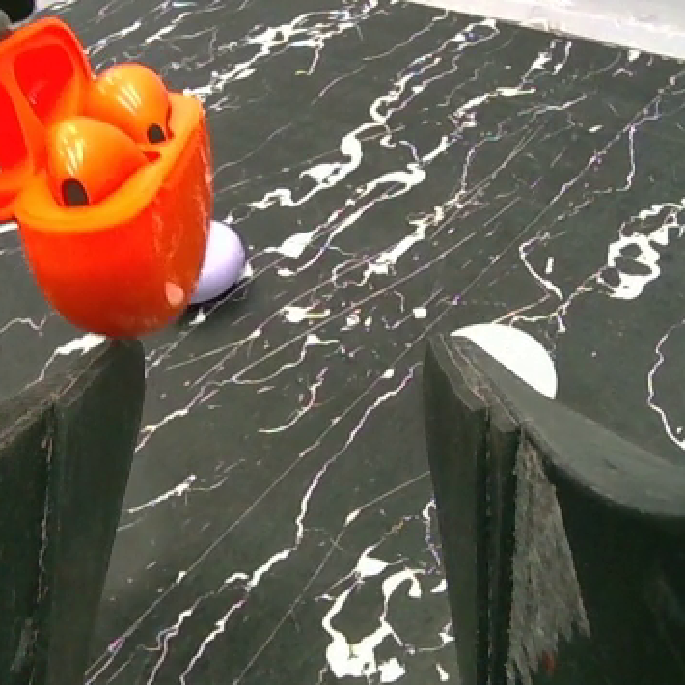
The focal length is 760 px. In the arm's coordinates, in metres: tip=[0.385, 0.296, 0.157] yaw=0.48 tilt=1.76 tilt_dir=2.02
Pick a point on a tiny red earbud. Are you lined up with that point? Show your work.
Tiny red earbud: pixel (93, 157)
Spot straight below the gripper: (364, 649)
Gap right in the picture ≈ -0.016 m
Gap up in the picture ≈ -0.012 m (measured parallel to the ground, though from here the point appears above the landing spot)
Picture right, in the arm's axes = (cos(yaw), sin(yaw)) = (cos(0.48), sin(0.48)) = (0.887, 0.462)
Picture up, in the arm's axes = (-sin(yaw), cos(yaw)) = (-0.462, 0.887)
Move = gap right * picture right + gap up * picture up = -0.016 * (0.887, 0.462) + (-0.012) * (-0.462, 0.887) = (-0.009, -0.018) m
New position = tip + move = (0.385, 0.296) + (-0.009, -0.018) = (0.376, 0.278) m
Length of the move = sqrt((-0.009)^2 + (-0.018)^2) = 0.02012 m
Lined up (within 0.02 m)? 0.02012 >= 0.02, so no
